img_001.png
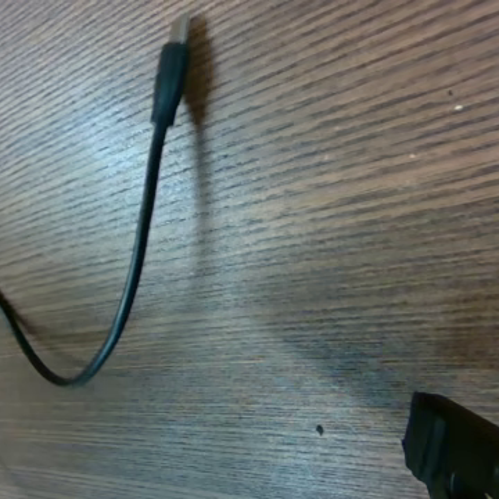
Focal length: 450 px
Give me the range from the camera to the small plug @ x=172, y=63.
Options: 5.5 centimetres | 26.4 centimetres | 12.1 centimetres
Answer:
12.1 centimetres
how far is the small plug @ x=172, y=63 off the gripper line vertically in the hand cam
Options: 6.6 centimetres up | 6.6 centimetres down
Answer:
6.6 centimetres up
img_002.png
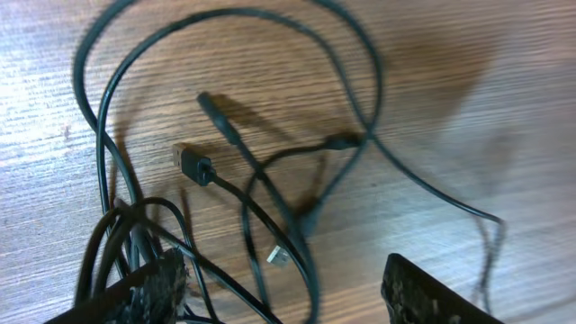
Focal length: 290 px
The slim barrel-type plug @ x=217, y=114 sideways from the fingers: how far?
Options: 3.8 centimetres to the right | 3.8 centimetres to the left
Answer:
3.8 centimetres to the left
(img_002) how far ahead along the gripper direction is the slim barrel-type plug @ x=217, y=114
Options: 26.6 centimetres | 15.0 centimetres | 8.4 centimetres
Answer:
8.4 centimetres
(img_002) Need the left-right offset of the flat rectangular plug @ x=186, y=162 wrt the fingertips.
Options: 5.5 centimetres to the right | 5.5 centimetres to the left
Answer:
5.5 centimetres to the left
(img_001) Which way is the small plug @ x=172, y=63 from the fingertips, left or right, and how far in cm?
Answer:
0.8 centimetres to the left
